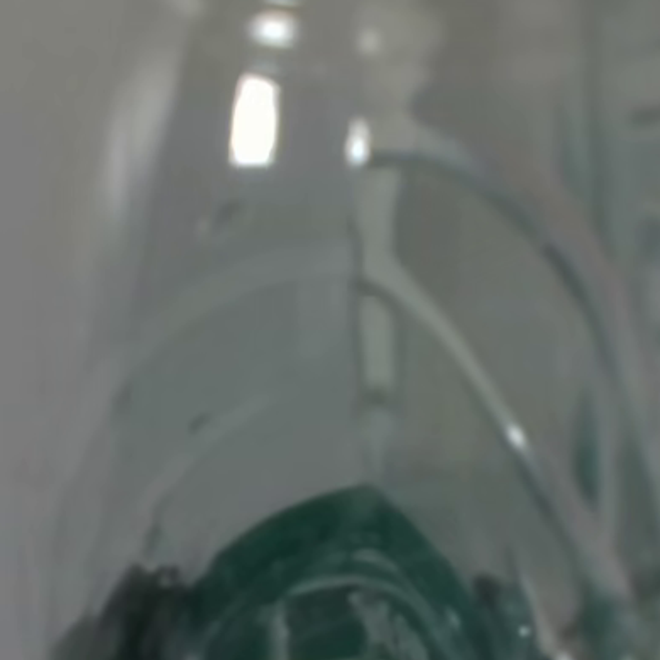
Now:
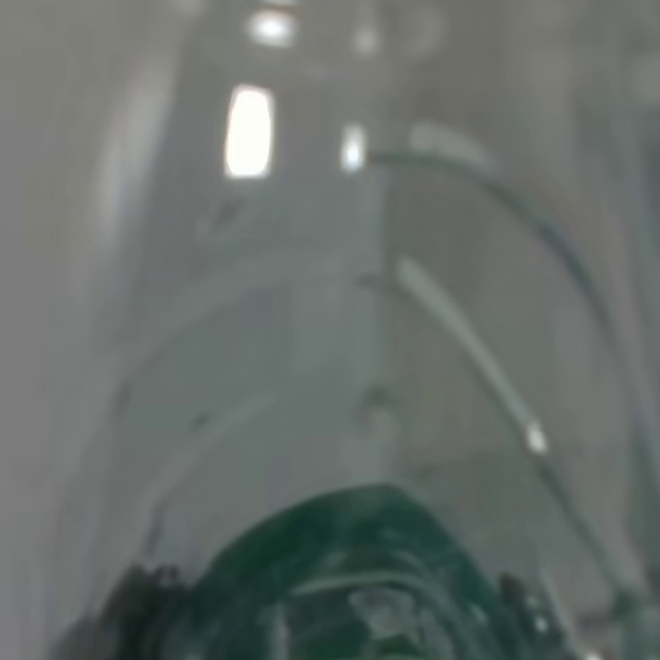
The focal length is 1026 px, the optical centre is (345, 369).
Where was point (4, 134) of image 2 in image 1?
out of view
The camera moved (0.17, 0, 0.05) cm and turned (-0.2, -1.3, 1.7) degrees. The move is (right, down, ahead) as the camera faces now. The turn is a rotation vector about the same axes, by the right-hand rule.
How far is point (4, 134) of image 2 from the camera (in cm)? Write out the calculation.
Match in image 1: out of view, so can't triangulate
Depth ≈ 22.3 cm
